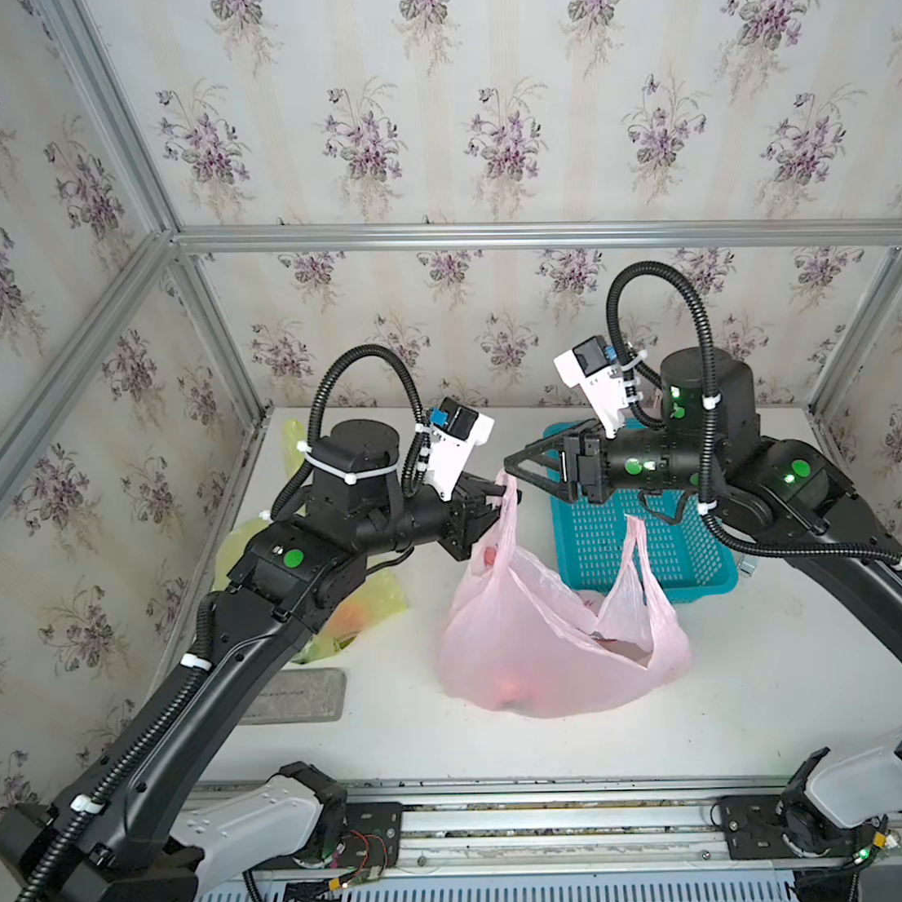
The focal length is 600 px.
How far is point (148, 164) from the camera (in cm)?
85.8
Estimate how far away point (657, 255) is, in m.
1.034
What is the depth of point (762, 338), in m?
1.153
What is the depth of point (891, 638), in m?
0.446
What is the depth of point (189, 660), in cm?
41.0
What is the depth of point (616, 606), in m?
0.674
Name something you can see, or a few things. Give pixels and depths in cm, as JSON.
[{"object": "grey eraser block", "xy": [287, 696], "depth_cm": 82.0}, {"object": "aluminium base rail", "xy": [579, 829], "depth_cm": 75.6}]
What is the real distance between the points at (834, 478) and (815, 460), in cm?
1.9
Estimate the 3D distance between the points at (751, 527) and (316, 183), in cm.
83.2
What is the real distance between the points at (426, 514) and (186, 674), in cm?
22.5
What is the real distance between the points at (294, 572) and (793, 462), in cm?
39.6
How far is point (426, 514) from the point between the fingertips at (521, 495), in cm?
12.7
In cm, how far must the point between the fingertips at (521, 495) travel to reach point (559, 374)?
15.5
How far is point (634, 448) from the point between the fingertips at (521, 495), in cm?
15.9
